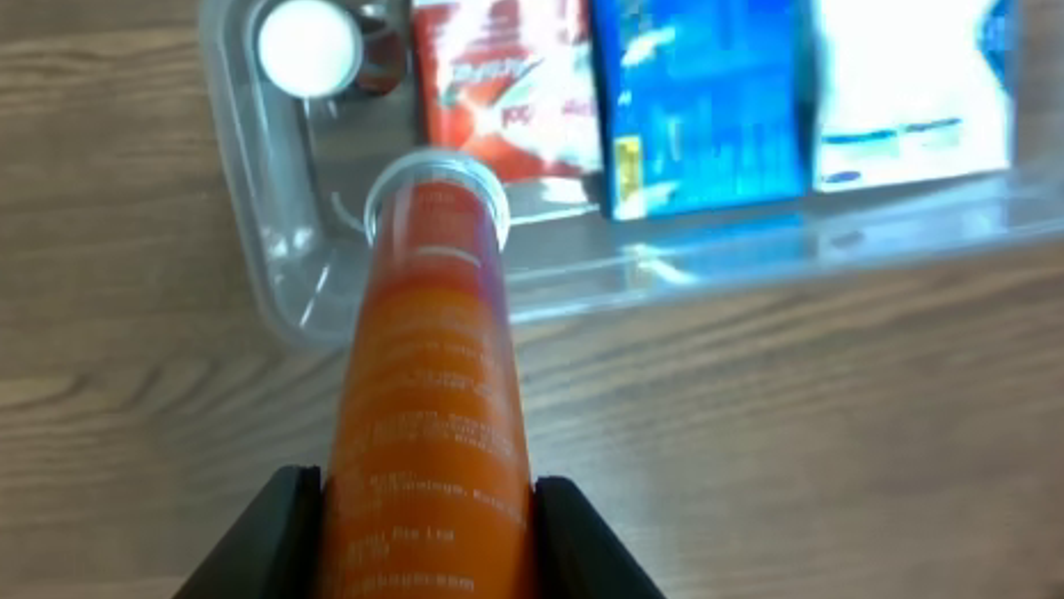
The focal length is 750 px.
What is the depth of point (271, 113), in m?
0.341
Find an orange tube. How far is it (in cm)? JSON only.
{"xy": [426, 558], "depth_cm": 7.1}
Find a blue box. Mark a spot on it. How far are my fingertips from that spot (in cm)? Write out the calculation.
Where the fingertips would meet: at (415, 507), depth ≈ 9.5 cm
Blue box: at (696, 40), depth ≈ 29.9 cm
Ahead = object depth − fingertip depth = 29.9 − 9.5 = 20.4 cm
Right of the fingertips ≈ 11.1 cm
Down from the fingertips ≈ -11.6 cm
Distance = √(ahead² + right² + down²) = √(20.4² + 11.1² + (-11.6)²) = 26.0 cm
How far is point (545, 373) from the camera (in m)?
0.375
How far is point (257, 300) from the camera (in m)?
0.364
